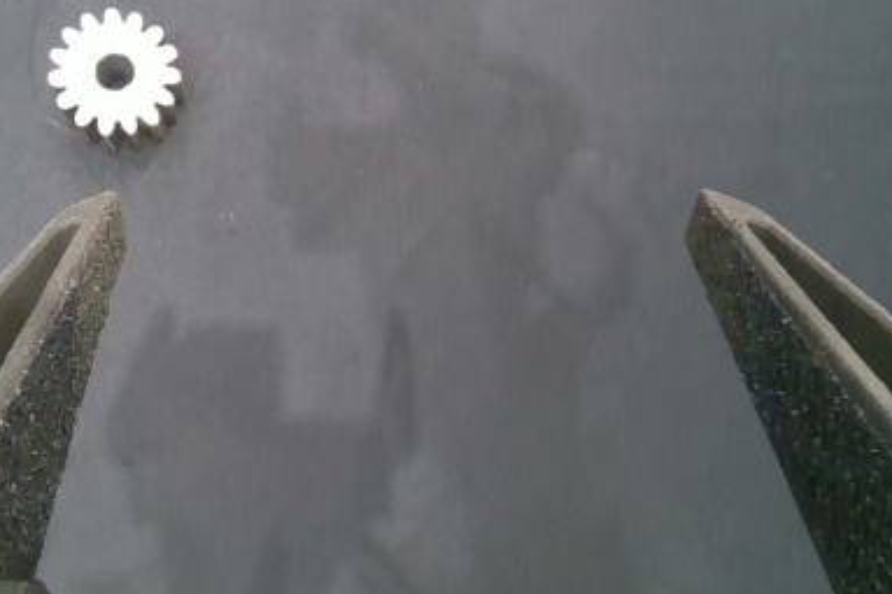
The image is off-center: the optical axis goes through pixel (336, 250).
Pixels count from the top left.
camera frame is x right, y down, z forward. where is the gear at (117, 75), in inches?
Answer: (-3.6, -2.9, 12.4)
